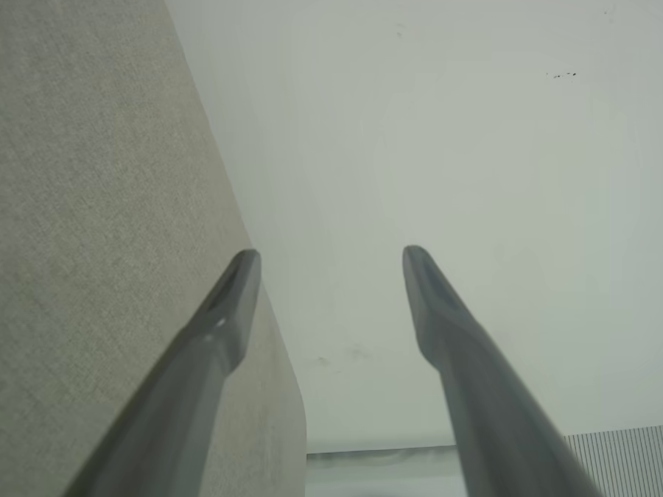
For this image, determine the depth of the surface at (567, 334). (in centimetres) Answer in a sentence.
I'd estimate 89.5 cm.
What is the distance between the camera and the surface at (376, 428)? (in centimetres) Answer in a sentence.
I'd estimate 116.5 cm.
Going by depth from the camera, is the surface at (185, 97) the nearer one relative to the surface at (319, 194)?
yes
So how far away from us is the surface at (362, 115) in this picture? (in centimetres) Answer in a sentence.
Its depth is about 57.7 cm.
How far from the camera would you say the surface at (146, 138) is? (in centimetres) Tell me briefly.
25.8 cm.
